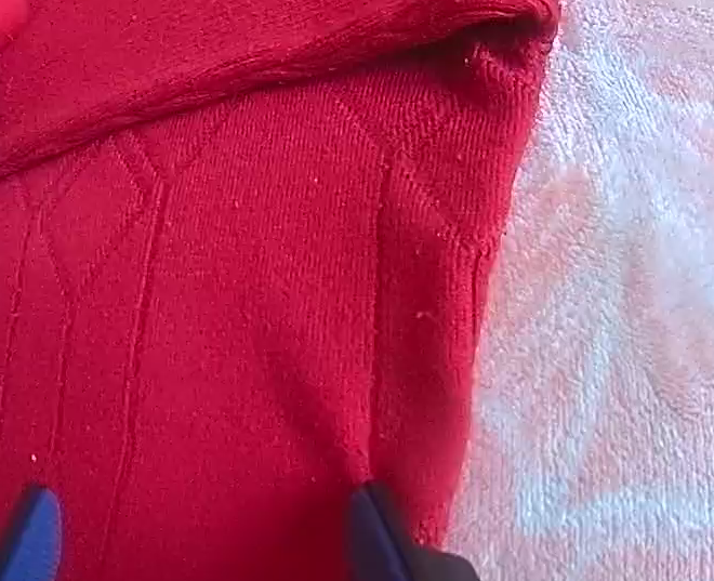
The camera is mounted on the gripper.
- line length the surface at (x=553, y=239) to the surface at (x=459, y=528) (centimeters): 5.9
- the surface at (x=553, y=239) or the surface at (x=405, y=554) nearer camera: surface at (x=405, y=554)
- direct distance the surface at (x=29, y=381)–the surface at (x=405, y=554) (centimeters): 11.9
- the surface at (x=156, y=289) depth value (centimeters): 15.7
